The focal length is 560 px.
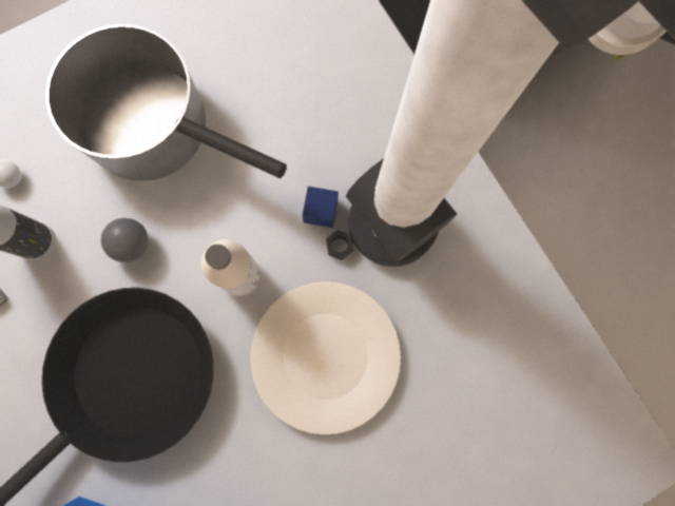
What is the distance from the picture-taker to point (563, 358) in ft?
2.730

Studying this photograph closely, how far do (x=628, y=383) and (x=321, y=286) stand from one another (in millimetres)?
479

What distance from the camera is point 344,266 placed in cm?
85.3

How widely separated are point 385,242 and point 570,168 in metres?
1.076

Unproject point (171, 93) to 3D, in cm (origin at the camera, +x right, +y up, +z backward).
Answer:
(-26.8, 25.8, -89.6)

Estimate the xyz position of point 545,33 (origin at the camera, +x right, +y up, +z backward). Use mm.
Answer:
(108, 114, -288)

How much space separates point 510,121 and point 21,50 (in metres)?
1.249

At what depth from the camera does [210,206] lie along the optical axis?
2.846 ft

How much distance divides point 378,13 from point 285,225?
393mm

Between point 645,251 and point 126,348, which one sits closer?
point 126,348

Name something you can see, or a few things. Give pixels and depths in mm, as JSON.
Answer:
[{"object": "nut", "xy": [341, 236], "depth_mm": 845}, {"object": "pan", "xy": [122, 380], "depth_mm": 816}, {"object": "pot", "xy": [135, 105], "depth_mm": 891}, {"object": "cube", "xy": [320, 207], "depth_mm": 821}]

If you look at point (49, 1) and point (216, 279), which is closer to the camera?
point (216, 279)

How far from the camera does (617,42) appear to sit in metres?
0.554

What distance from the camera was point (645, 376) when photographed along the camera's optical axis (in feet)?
4.916

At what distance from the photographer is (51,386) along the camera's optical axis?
0.782 meters

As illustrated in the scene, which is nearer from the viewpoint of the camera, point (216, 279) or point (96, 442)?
point (216, 279)

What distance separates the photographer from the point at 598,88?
1645mm

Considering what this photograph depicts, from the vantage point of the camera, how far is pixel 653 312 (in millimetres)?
1529
